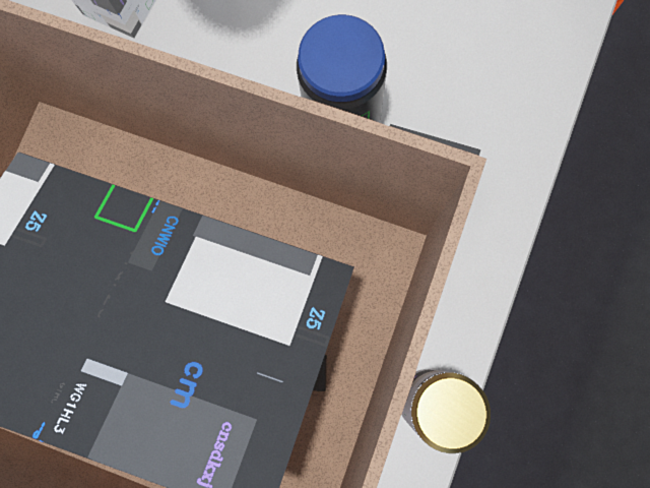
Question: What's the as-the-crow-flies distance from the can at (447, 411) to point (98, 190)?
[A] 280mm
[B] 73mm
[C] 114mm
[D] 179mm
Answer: A

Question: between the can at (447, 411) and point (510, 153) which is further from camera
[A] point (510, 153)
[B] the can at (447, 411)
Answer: A

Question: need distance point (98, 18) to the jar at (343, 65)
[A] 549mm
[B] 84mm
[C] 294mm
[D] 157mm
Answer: C

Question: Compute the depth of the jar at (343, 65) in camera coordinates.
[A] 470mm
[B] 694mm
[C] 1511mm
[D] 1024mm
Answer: A

